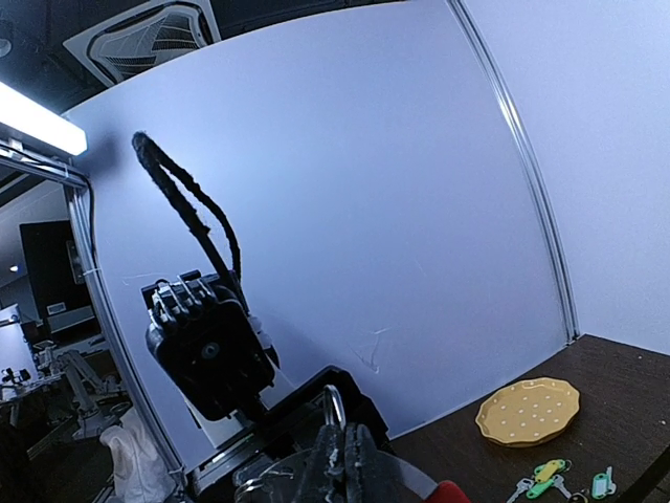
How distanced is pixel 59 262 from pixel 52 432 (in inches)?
143.35

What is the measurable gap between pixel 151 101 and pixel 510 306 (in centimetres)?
93.5

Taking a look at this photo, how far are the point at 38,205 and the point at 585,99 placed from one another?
4.287 m

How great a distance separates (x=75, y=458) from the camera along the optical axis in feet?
7.754

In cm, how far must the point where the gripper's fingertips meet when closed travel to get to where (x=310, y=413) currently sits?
6.2

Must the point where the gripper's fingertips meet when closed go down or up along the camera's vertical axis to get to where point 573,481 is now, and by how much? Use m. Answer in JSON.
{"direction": "down", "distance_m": 0.269}

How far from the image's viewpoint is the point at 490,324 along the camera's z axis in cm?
75.4

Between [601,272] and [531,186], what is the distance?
268mm

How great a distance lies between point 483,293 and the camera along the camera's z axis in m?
0.752

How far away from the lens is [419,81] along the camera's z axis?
0.735 meters

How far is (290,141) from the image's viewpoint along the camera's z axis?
696 mm

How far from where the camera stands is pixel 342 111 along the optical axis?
711 millimetres

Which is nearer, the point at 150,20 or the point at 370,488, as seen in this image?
the point at 370,488

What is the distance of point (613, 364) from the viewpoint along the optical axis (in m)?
0.550

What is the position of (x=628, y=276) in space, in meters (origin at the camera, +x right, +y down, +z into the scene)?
(0.590, 0.056, 0.560)

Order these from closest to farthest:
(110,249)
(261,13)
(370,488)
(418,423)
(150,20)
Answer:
1. (370,488)
2. (110,249)
3. (418,423)
4. (150,20)
5. (261,13)

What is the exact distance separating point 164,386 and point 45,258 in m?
0.412

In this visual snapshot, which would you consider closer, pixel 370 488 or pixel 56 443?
pixel 370 488

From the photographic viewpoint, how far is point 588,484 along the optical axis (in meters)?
0.324

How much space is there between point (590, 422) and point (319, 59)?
0.880 metres

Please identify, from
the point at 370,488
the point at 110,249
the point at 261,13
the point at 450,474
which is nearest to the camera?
the point at 370,488

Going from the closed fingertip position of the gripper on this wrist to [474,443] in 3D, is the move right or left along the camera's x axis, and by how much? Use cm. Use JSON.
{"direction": "right", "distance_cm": 23.8}

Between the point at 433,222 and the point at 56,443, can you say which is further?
the point at 56,443

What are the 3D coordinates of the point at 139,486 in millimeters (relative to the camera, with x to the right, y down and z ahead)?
(-412, 489, 536)

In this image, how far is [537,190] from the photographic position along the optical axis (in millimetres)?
759

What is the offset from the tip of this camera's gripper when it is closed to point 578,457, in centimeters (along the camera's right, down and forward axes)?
(35.4, 25.6, 29.2)

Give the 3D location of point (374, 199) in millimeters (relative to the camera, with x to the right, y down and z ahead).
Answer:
(70, -100, 719)
